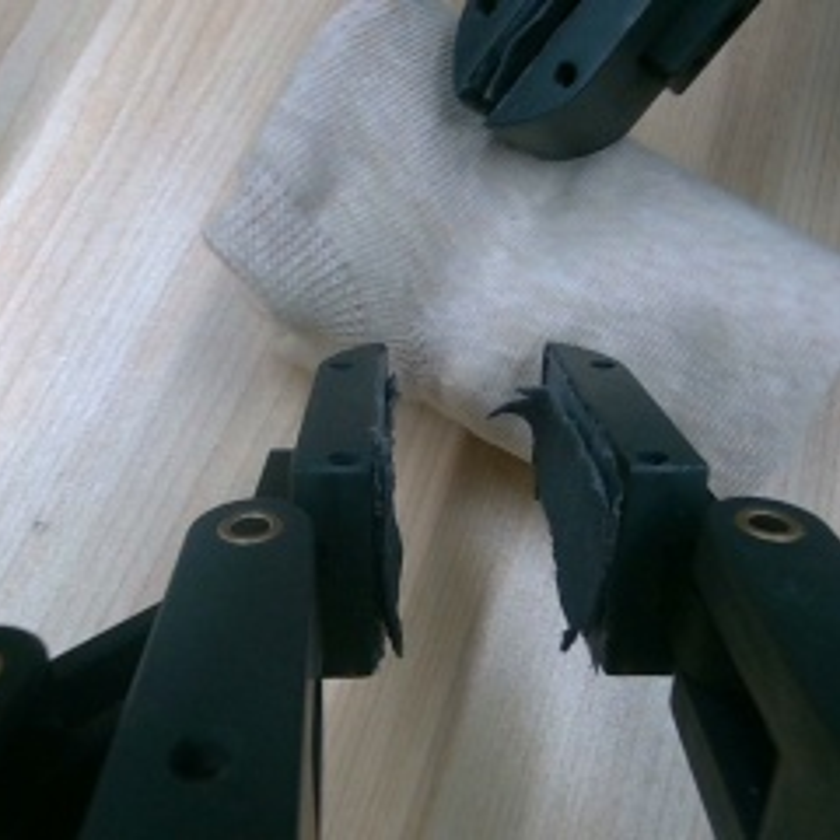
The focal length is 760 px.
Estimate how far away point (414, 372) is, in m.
0.11
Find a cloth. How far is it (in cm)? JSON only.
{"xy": [414, 239], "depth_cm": 11.2}
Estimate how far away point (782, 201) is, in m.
0.16
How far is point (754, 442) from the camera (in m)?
0.10
